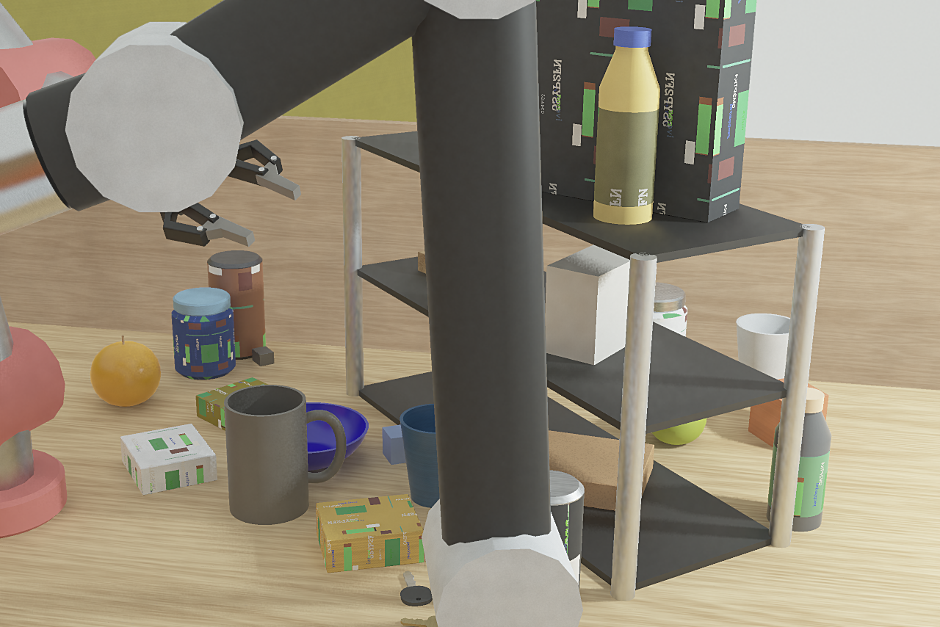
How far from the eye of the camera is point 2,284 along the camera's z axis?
1999 millimetres

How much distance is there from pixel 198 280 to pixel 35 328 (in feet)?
1.019

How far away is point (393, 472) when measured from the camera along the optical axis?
1.307m

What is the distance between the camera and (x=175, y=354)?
1528mm

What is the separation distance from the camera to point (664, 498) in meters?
1.246

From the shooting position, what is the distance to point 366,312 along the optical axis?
191.5 cm

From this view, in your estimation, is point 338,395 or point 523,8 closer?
point 523,8

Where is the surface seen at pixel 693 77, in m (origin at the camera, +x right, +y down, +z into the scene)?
(0.183, -0.193, 1.065)

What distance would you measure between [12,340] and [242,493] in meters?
0.250

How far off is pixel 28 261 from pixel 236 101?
133.5 centimetres

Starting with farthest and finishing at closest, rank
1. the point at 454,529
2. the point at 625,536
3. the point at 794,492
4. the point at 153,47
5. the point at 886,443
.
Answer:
1. the point at 886,443
2. the point at 794,492
3. the point at 625,536
4. the point at 454,529
5. the point at 153,47

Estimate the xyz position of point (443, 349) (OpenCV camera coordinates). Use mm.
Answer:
(-17, 23, 832)

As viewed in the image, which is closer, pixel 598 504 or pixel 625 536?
pixel 625 536

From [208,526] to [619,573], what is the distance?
381 mm

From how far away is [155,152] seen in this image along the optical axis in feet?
2.458

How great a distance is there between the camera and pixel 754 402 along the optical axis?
111.2 cm

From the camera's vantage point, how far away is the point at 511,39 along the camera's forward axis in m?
0.759

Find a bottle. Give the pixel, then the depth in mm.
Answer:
(627, 131), 1059 mm
